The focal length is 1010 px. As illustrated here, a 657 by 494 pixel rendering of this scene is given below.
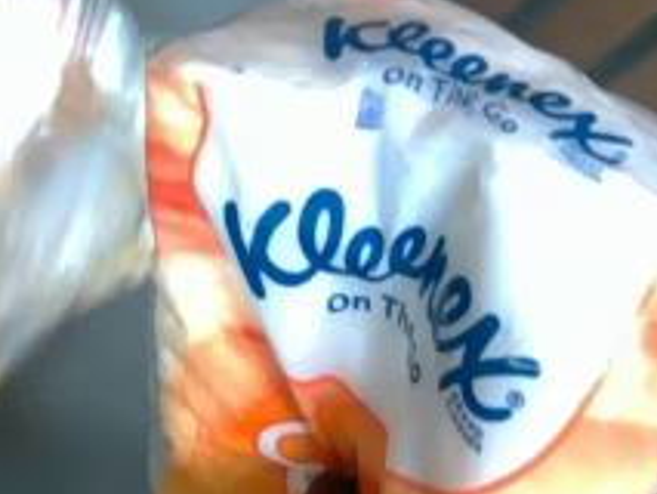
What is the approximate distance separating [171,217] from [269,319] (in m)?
0.012

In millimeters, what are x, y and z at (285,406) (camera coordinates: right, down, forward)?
(-3, 13, 86)

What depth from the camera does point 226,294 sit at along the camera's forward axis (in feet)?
0.281

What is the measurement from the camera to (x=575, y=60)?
0.367 m

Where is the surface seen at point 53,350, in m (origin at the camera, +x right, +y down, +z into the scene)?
(-0.093, 0.035, 0.359)

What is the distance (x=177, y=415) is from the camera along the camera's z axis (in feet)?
0.305

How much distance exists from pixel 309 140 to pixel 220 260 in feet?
0.045

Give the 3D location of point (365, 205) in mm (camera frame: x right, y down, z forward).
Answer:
(3, -3, 77)

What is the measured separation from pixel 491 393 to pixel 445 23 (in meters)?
0.033

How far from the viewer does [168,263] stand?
0.088m

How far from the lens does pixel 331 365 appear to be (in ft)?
0.263

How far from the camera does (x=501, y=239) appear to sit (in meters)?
0.070

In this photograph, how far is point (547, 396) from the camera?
70mm

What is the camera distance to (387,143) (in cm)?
7.6

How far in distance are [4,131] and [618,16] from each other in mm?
209

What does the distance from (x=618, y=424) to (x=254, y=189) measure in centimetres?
3.3

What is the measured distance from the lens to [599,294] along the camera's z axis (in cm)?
7.0

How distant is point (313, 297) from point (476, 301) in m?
0.015
